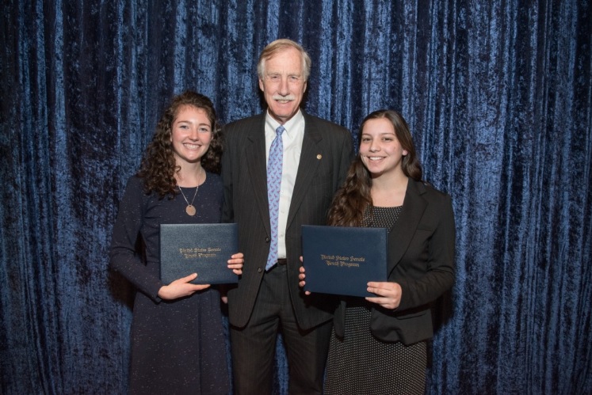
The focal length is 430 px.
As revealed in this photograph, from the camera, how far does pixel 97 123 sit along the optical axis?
93.0 inches

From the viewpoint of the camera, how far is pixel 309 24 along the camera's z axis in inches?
91.4

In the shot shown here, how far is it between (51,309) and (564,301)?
289 centimetres

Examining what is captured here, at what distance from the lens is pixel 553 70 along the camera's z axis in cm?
233

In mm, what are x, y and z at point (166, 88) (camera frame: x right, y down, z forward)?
(-697, -590, 2336)

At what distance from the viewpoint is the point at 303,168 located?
181 centimetres

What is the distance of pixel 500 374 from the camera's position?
245 centimetres

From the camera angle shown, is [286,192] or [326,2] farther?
[326,2]

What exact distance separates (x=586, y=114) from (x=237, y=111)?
1.89m

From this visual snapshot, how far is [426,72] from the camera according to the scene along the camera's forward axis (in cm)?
230

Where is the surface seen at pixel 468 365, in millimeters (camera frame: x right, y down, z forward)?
(974, 948, 2443)

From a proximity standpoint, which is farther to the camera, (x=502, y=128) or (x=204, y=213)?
(x=502, y=128)

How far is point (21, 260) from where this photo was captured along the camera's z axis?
7.96 ft

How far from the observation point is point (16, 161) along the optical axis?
2.39 m

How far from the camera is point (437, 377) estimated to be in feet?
8.00

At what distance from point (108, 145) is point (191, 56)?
2.16 ft

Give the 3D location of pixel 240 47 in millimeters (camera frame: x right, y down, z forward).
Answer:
(-298, -810, 2330)

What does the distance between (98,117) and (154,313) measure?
124 centimetres

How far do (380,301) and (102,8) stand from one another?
2.07 m

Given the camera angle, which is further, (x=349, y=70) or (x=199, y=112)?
(x=349, y=70)

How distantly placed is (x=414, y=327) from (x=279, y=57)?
122 centimetres
